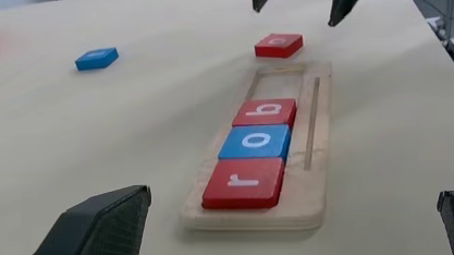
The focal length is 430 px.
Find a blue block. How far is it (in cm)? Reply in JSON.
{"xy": [256, 141], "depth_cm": 19.7}
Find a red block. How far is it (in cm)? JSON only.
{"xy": [278, 46], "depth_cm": 31.2}
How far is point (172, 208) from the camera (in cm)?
18.5
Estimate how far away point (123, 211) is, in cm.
8.5
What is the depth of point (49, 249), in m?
0.07
